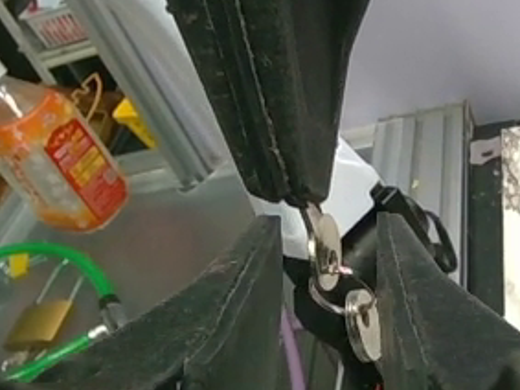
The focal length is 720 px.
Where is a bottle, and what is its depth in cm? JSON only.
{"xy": [41, 142], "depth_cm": 69.2}
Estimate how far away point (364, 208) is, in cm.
41.0
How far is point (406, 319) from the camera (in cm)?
9.0
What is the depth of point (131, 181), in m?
0.83
